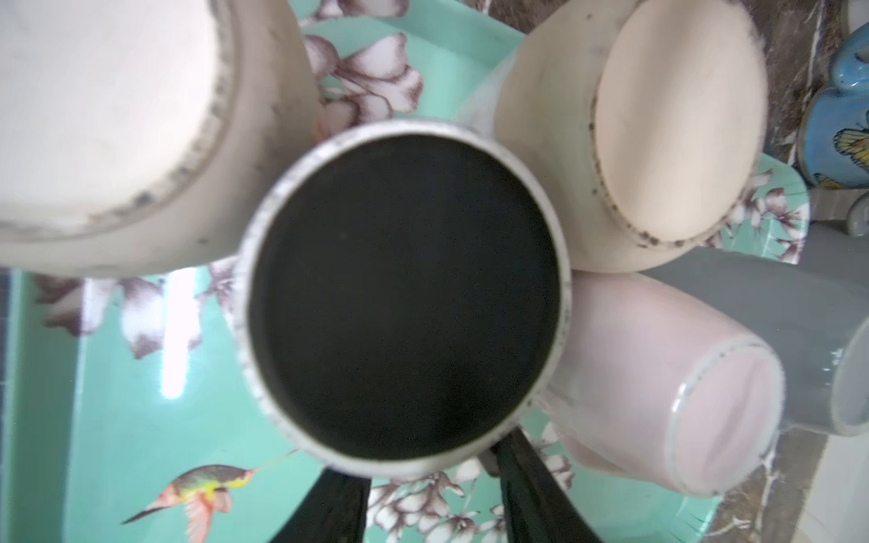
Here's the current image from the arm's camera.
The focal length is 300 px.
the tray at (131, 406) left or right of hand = left
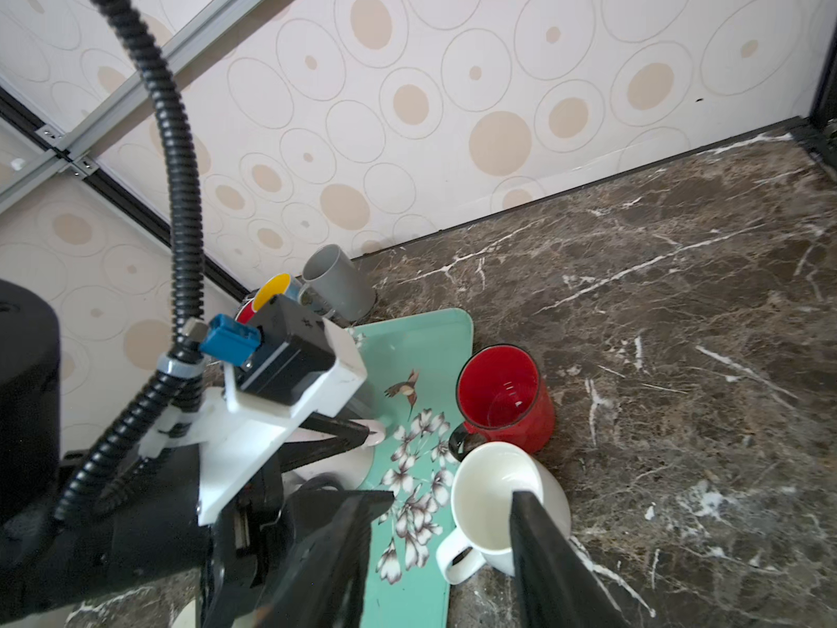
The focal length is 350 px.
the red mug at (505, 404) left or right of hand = right
